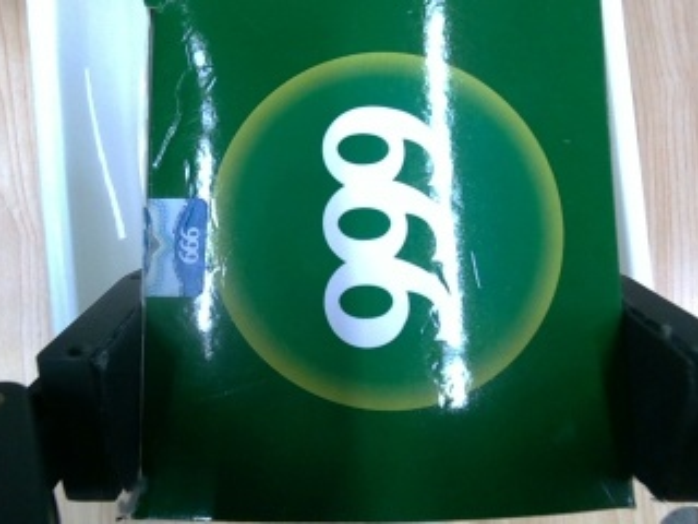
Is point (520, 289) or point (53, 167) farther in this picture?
point (53, 167)

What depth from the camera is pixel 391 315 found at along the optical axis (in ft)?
0.248

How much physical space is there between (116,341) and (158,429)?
17 mm

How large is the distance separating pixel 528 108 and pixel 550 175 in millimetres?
12

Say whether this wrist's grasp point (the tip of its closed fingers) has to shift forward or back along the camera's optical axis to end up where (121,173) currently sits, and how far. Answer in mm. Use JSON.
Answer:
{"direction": "forward", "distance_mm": 135}

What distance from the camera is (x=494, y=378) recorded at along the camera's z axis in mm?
76

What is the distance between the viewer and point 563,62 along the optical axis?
79mm

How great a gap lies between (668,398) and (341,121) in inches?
2.54

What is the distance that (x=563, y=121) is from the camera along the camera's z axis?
0.079 metres

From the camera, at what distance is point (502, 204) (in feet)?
0.255

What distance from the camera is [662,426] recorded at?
72mm

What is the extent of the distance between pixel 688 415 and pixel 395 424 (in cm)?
4.1

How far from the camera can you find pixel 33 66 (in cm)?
24.4

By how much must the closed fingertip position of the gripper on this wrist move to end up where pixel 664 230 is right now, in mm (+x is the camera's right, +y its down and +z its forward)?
(191, -26, 188)

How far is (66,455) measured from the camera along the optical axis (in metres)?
0.066

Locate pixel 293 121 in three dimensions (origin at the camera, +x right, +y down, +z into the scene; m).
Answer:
(-0.009, -0.023, 0.076)

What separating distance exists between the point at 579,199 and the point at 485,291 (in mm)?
22

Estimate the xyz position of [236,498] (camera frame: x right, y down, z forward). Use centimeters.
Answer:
(-1.8, 3.7, 7.3)

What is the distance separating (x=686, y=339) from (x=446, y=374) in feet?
0.113

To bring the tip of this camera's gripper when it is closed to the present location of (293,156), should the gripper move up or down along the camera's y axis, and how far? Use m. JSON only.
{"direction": "up", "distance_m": 0.023}

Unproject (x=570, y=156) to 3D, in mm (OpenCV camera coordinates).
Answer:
(36, -17, 79)

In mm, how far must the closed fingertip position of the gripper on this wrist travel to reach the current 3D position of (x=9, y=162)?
230

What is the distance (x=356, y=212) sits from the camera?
0.249ft

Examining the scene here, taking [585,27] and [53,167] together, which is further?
[53,167]

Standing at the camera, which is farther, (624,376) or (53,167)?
(53,167)
